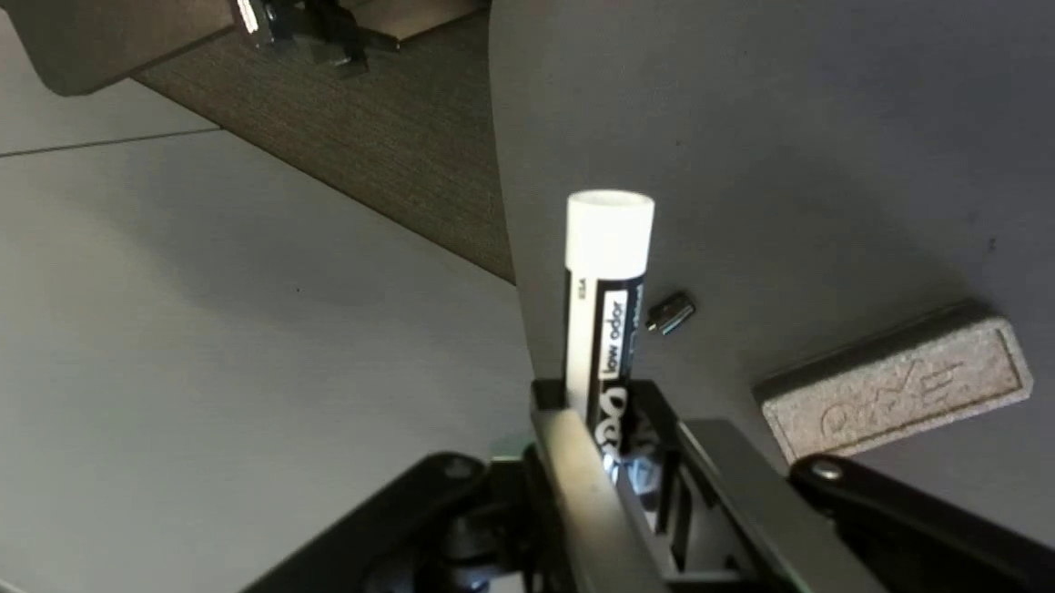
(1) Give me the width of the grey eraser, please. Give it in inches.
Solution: 2 in
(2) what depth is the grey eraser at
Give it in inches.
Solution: 14 in
